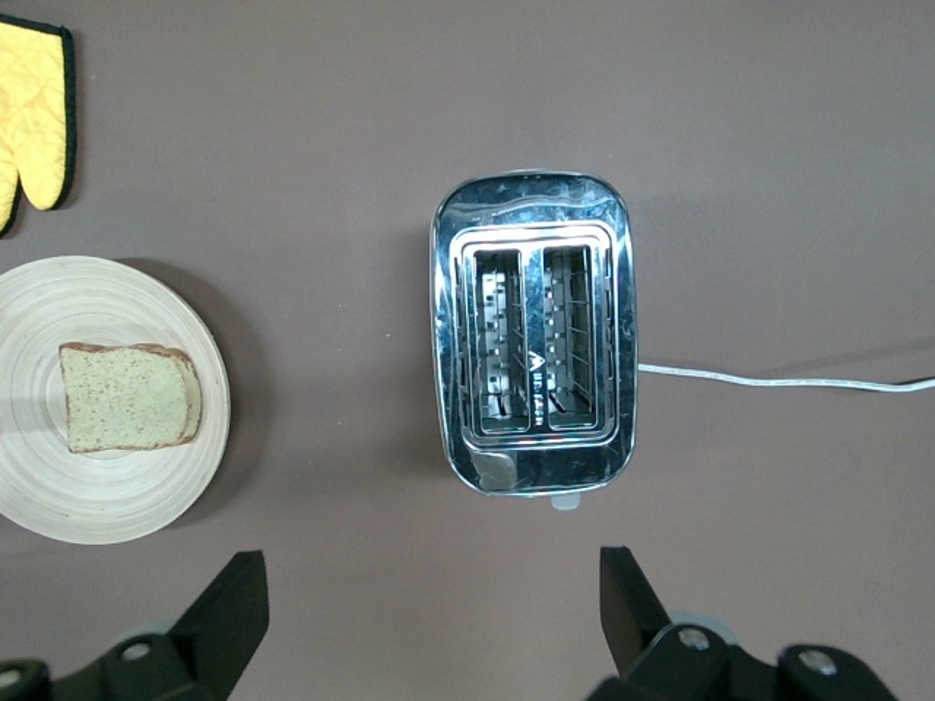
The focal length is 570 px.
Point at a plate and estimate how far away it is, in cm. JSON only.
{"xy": [111, 495], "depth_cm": 60.8}
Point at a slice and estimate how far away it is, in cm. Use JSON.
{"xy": [132, 395], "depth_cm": 58.5}
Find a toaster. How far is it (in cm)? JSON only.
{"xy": [533, 291], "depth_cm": 42.4}
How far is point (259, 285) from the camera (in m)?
0.605
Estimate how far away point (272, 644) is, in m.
0.644
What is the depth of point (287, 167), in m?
0.592
